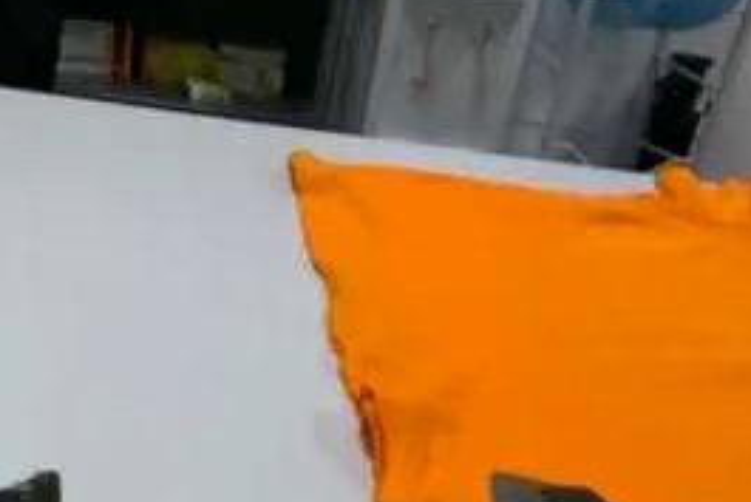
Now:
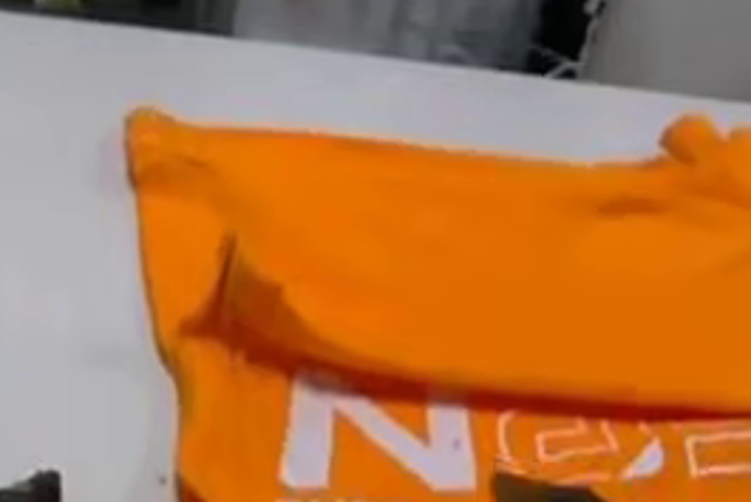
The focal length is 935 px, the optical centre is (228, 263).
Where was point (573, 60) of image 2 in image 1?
[681, 155]
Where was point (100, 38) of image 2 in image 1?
[286, 137]
